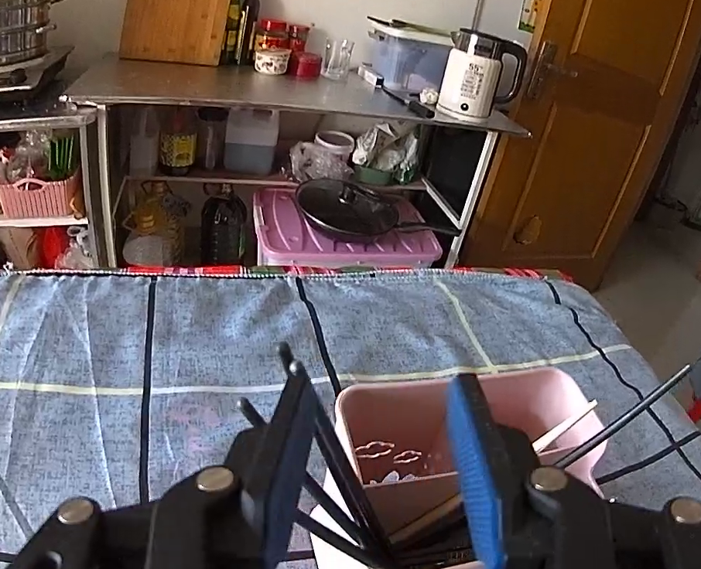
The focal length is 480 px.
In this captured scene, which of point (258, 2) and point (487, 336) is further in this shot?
point (258, 2)

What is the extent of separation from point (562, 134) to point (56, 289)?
148.0 centimetres

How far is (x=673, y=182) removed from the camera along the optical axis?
9.692ft

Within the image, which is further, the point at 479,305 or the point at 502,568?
the point at 479,305

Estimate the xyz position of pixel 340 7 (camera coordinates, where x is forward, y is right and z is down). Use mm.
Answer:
(1309, -41, -863)

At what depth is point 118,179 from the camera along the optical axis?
1.175m

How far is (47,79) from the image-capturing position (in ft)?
3.128

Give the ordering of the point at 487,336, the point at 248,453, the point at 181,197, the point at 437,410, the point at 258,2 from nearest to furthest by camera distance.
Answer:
1. the point at 248,453
2. the point at 437,410
3. the point at 487,336
4. the point at 258,2
5. the point at 181,197

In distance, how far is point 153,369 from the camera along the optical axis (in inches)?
15.23

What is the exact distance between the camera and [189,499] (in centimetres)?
7.3

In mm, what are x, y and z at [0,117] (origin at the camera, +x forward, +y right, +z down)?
(797, -785, -356)

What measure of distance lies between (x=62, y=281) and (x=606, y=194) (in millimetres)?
1782

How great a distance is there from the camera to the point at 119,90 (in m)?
0.920

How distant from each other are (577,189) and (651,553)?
174.1 centimetres

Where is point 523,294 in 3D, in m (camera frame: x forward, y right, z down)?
(0.579, 0.219, 0.014)

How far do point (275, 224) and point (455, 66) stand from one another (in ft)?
2.194

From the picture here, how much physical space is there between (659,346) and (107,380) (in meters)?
2.120

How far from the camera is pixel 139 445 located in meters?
0.324

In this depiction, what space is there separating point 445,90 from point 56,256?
1217 millimetres

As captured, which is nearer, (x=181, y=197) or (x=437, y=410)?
(x=437, y=410)

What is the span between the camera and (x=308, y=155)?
144.5 centimetres

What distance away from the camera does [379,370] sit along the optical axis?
1.451ft

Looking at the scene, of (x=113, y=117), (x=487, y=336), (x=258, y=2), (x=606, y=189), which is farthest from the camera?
(x=606, y=189)
